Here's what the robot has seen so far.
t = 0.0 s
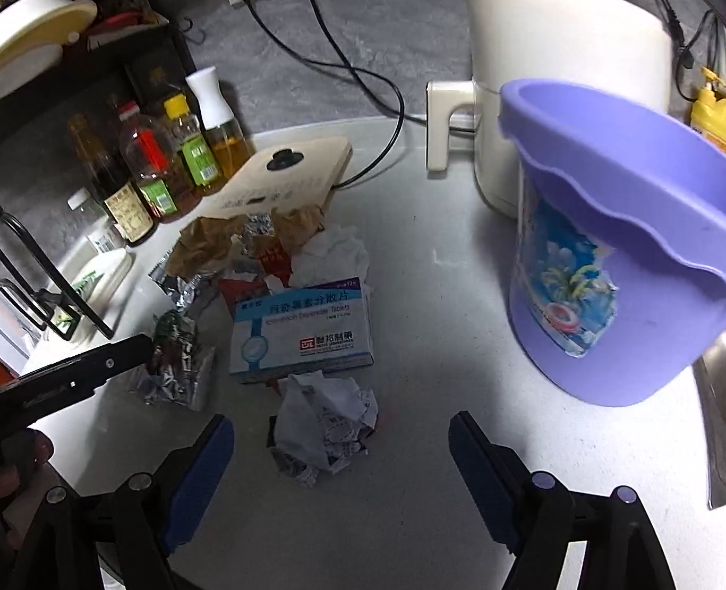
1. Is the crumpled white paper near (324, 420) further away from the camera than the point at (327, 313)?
No
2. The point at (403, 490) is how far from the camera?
168 mm
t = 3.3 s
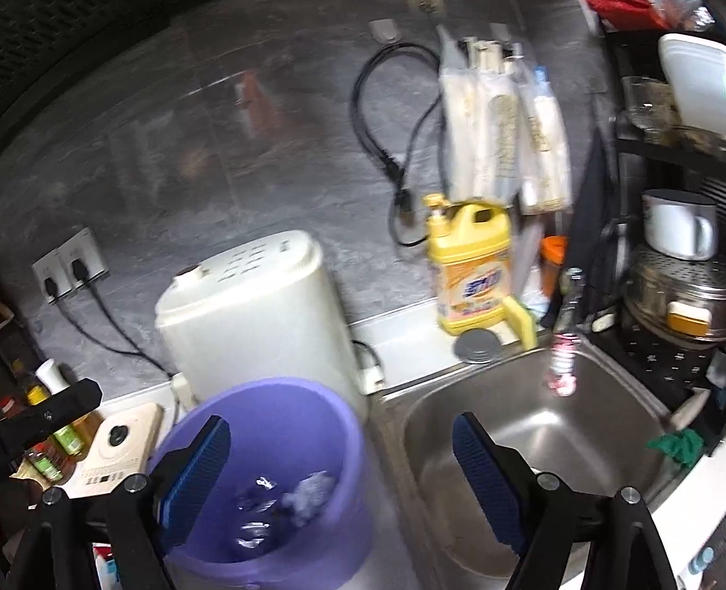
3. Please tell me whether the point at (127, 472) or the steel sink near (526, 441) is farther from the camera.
The steel sink near (526, 441)
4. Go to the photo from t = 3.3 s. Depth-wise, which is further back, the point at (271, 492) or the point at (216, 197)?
The point at (216, 197)
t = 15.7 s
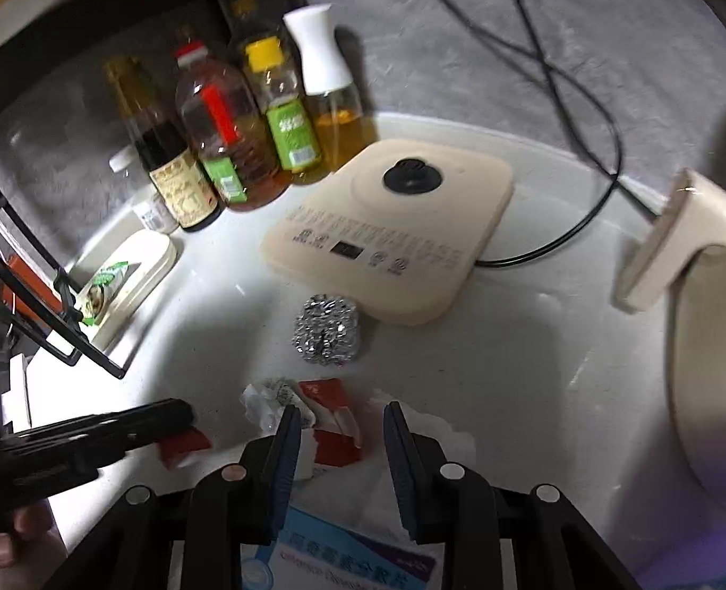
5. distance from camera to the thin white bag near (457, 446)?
165 mm
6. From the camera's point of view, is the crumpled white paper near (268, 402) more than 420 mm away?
No
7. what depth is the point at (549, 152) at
269 mm
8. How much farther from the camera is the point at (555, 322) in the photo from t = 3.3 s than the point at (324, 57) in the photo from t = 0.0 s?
114 mm
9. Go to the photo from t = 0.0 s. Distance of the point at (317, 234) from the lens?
285 mm
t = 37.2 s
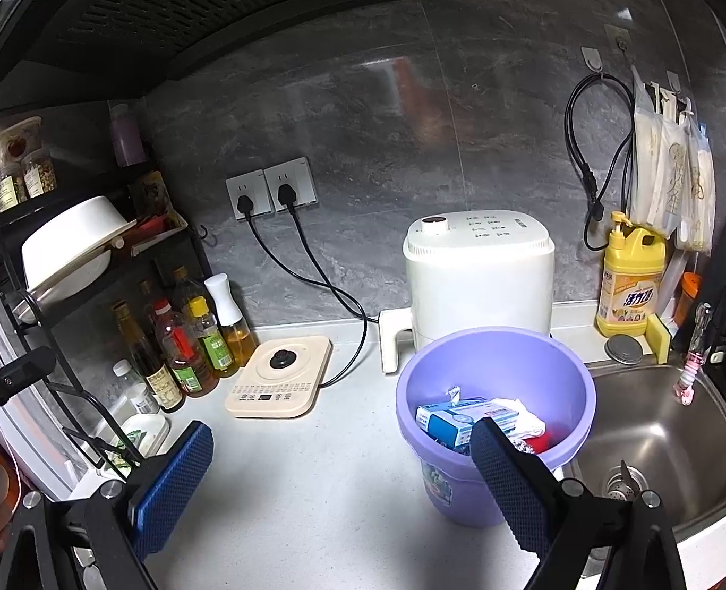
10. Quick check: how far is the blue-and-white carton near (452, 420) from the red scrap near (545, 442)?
133 mm
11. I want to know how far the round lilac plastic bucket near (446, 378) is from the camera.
371 mm
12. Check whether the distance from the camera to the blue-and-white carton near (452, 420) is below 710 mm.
Yes
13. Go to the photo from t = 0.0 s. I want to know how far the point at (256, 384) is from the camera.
234 mm
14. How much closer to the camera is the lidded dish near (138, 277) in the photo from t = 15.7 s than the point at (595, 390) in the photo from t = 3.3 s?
105 mm
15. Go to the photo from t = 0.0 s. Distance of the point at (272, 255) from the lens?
295 mm
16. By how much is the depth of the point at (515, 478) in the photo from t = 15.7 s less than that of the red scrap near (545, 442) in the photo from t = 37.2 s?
156 mm
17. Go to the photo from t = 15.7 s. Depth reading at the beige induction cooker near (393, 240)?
247 mm
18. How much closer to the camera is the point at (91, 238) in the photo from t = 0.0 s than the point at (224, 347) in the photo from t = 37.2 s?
256 mm
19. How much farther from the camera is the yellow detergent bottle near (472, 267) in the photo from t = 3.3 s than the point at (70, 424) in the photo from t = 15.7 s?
372 mm
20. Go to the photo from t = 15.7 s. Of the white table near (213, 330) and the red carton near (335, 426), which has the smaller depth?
The red carton
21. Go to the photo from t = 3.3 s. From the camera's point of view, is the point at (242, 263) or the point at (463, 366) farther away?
The point at (463, 366)
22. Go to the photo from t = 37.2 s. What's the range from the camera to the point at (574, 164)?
466 mm
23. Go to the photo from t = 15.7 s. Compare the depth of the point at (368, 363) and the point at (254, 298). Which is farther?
The point at (254, 298)
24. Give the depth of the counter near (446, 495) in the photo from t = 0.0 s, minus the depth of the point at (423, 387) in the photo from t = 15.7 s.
-36 mm
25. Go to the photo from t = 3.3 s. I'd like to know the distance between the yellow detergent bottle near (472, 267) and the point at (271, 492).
428 mm
